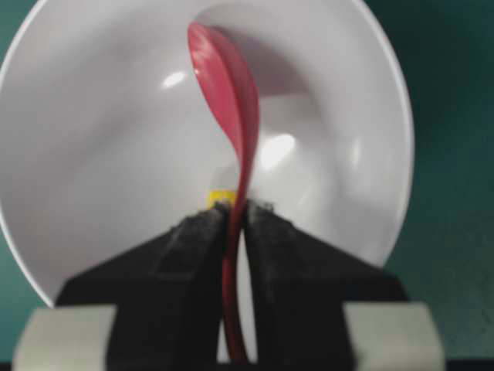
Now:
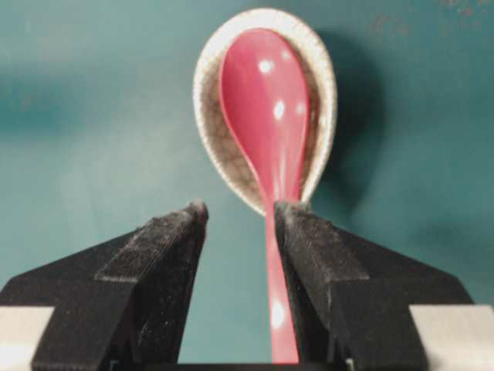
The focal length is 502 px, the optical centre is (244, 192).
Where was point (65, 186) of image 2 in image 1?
out of view
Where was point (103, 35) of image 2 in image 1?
out of view
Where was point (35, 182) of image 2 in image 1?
out of view
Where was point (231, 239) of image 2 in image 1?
out of view
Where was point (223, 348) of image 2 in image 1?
out of view
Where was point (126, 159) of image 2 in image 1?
out of view
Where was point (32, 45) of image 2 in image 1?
out of view
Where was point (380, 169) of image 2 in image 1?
out of view
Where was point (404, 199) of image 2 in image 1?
out of view
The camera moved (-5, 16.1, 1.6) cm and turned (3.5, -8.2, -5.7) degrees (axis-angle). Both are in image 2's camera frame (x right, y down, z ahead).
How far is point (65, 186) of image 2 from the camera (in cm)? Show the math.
In image 1: out of view, so can't triangulate
Estimated depth ≈ 28.0 cm
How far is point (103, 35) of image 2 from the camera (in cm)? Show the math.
In image 1: out of view, so can't triangulate
Estimated depth ≈ 27.4 cm
